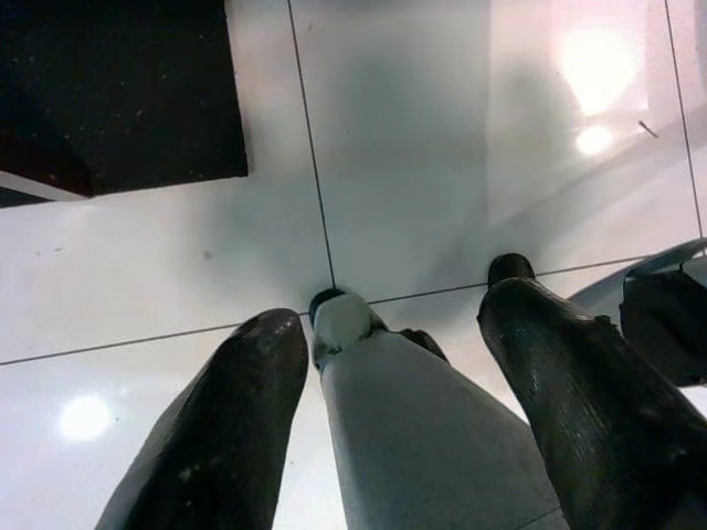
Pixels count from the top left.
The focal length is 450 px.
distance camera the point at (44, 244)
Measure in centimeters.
57.4
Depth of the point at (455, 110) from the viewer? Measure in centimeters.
61.7
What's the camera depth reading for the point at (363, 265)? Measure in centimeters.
61.2
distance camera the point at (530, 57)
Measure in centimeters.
63.0
